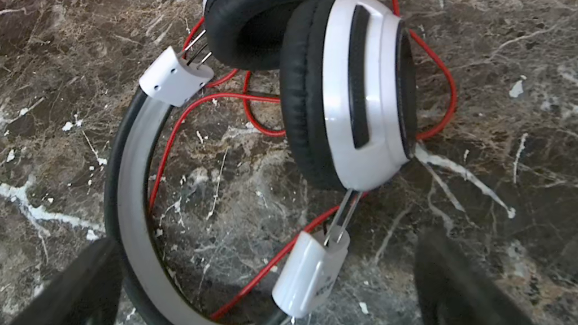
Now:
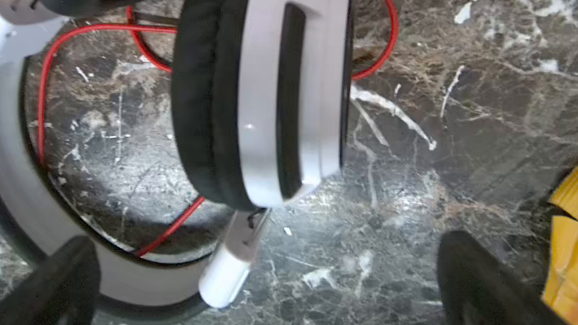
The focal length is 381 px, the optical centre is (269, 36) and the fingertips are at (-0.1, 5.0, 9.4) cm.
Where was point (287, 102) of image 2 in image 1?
[355, 71]
